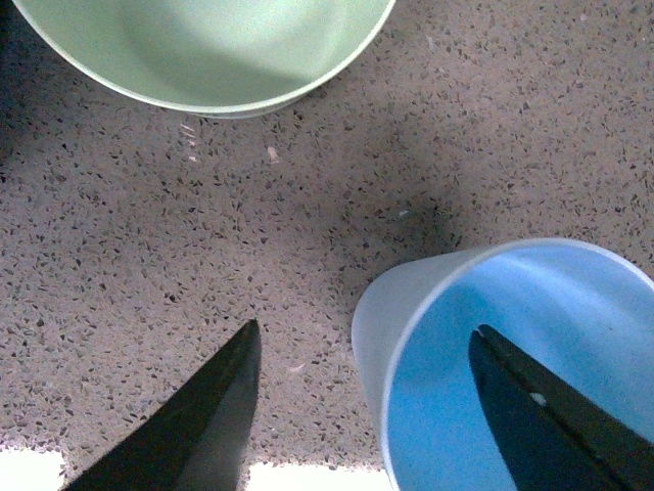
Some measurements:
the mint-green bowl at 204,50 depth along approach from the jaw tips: 0.096 m
